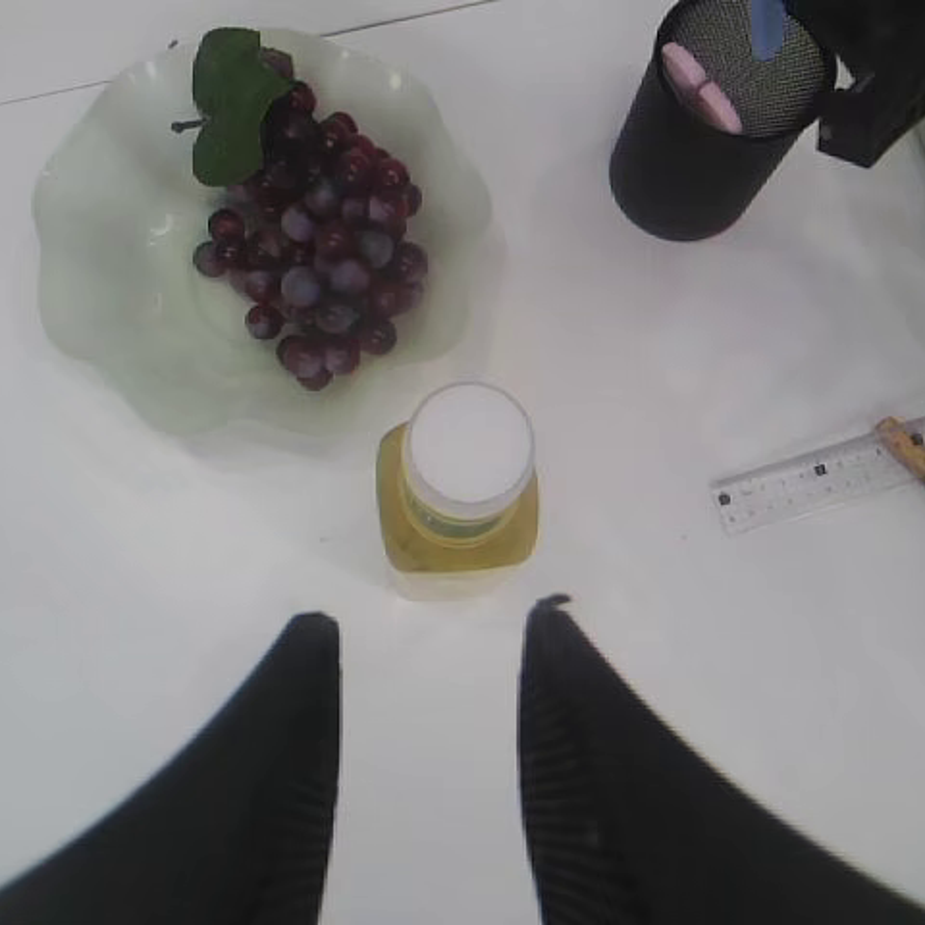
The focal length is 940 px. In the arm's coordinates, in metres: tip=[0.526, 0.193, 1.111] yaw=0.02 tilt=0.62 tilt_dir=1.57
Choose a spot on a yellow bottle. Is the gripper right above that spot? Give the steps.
Yellow bottle: pixel (465, 484)
Spot straight below the gripper: (405, 679)
Error right in the image ≈ 0.015 m
Error up in the image ≈ 0.056 m
Image right, in the arm's axes = (cos(yaw), sin(yaw)) = (cos(0.02), sin(0.02)) = (1.000, 0.020)
Image up, in the arm's axes = (-sin(yaw), cos(yaw)) = (-0.020, 1.000)
Move = error right × image right + error up × image up = 0.015 × (1.000, 0.020) + 0.056 × (-0.020, 1.000) = (0.014, 0.056) m
New position = tip + move = (0.526, 0.193) + (0.014, 0.056) = (0.540, 0.249) m
Length of the move = √(0.014² + 0.056²) = 0.058 m
Lined up (within 0.02 m)? 0.058 ≥ 0.02, so no
